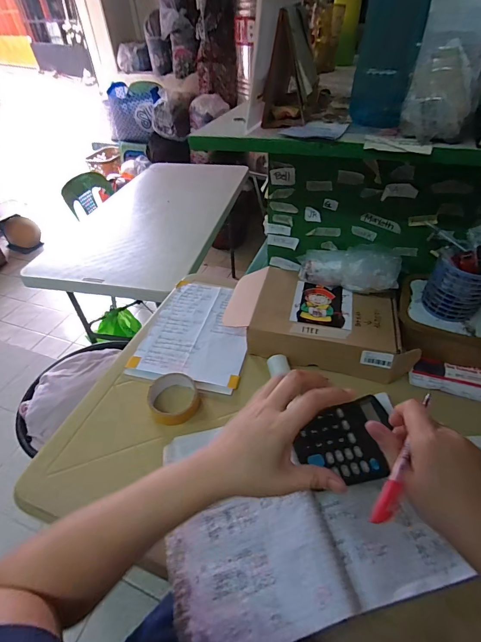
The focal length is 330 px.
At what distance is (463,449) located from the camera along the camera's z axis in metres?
0.30

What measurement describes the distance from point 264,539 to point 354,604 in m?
0.11

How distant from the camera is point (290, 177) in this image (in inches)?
24.71

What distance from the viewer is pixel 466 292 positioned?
1.708 feet

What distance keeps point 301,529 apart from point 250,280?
47.2cm

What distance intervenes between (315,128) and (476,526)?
516 mm

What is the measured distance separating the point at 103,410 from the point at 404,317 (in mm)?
559

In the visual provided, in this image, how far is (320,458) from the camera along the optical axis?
0.47 meters

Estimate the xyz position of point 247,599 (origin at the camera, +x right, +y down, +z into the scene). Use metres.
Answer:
(0.007, 0.311, 0.368)

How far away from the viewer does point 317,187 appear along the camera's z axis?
0.62 metres

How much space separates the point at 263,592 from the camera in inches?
14.59

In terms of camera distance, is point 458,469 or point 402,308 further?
point 402,308

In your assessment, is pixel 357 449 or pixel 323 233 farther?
pixel 323 233

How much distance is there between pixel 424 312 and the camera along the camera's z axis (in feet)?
1.90

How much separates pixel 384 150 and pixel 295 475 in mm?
417

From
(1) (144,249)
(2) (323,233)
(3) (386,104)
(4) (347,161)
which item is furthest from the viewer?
(1) (144,249)

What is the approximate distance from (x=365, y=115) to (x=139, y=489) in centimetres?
57.7

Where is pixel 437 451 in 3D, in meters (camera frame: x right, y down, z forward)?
(0.178, 0.118, 0.297)

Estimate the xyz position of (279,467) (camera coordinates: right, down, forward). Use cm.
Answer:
(3.7, 13.8, 31.0)

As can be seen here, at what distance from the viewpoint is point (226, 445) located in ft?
1.06

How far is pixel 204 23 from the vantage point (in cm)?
216.7

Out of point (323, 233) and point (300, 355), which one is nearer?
point (300, 355)

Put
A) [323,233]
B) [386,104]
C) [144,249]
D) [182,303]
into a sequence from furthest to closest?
[144,249] → [182,303] → [323,233] → [386,104]
